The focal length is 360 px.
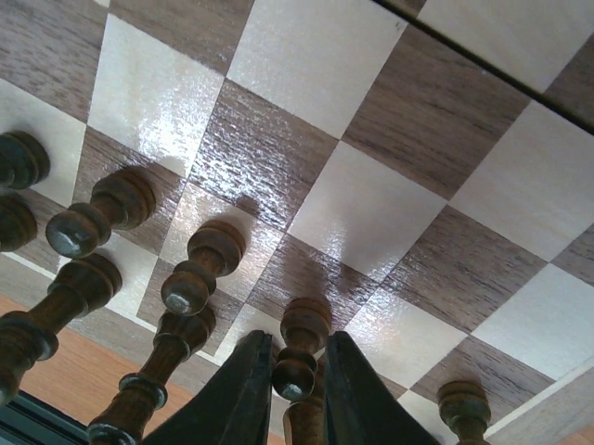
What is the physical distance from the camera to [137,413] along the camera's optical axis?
3.41 inches

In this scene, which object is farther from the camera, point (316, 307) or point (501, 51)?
point (316, 307)

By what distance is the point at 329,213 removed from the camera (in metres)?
0.096

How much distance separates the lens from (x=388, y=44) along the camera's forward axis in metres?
0.076

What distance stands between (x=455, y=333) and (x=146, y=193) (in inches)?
3.83

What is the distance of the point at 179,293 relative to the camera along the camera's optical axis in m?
0.083

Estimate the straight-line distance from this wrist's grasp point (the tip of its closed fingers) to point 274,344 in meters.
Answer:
0.028

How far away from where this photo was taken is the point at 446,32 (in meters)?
0.073

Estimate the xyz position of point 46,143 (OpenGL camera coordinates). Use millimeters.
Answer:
(-71, 22, -102)

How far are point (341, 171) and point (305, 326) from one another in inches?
1.78

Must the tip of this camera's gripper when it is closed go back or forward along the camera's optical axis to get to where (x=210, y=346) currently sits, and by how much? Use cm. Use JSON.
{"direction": "forward", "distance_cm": 3.1}

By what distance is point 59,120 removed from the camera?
98 mm

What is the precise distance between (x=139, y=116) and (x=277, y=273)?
0.057 meters

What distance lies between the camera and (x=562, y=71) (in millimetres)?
72

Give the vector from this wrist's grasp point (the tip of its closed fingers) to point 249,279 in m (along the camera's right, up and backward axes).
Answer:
(-0.016, 0.015, -0.015)

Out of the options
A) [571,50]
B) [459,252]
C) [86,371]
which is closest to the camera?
[571,50]

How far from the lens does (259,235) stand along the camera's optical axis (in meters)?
0.103

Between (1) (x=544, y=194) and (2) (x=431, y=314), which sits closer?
(1) (x=544, y=194)

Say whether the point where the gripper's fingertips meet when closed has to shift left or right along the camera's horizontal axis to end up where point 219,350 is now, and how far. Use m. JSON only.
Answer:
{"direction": "left", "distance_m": 0.029}

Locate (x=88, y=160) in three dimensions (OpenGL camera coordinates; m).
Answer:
(-0.059, 0.017, -0.102)

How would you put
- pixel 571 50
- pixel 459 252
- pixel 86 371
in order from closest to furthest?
1. pixel 571 50
2. pixel 459 252
3. pixel 86 371

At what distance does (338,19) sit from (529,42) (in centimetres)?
3.8

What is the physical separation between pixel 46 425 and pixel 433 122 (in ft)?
0.912

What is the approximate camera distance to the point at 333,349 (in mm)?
78

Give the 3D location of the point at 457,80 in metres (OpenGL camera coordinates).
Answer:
(0.034, 0.030, -0.076)

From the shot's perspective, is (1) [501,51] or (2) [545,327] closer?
(1) [501,51]

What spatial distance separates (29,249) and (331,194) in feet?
0.347
